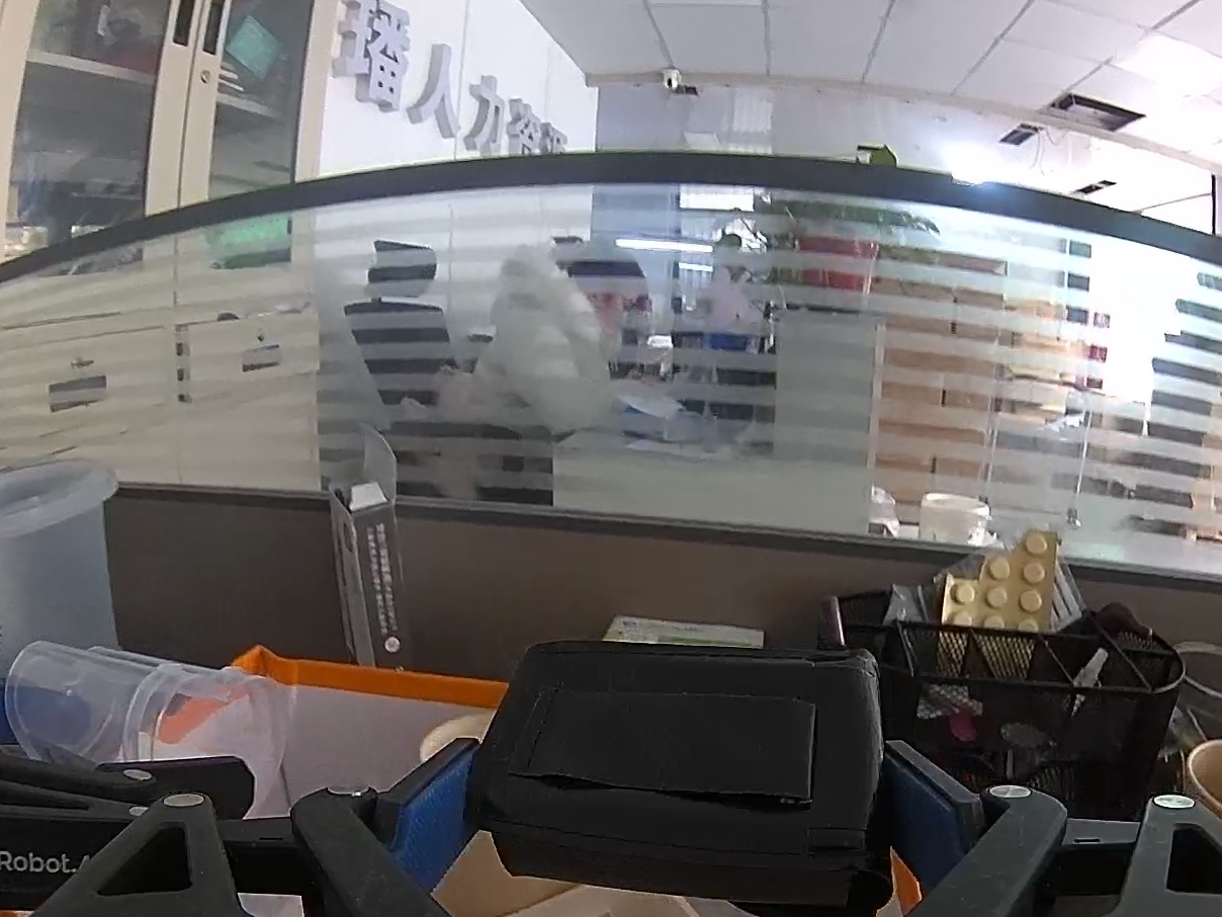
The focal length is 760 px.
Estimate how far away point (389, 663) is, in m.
0.432
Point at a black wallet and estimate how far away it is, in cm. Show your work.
Location: (689, 770)
Edge pixels: (471, 774), (878, 789)
Span in the image = √((878 − 471)² + (789 − 774)²) = 407 px
True span ≈ 6.8 cm
Depth = focal length × true span ÷ span in the image = 760 × 6.8 ÷ 407 = 12.7 cm
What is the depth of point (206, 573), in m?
0.508
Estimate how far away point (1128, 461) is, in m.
0.395
